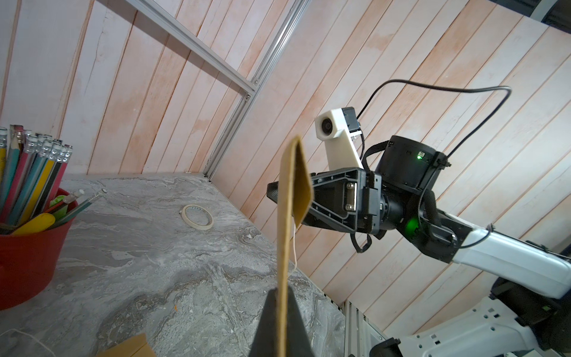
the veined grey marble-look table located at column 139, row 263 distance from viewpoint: 0.376 m
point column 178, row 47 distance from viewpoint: 0.496 m
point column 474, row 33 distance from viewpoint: 0.563 m
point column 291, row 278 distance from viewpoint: 0.613 m
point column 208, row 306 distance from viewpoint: 0.391 m
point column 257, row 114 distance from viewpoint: 0.788 m
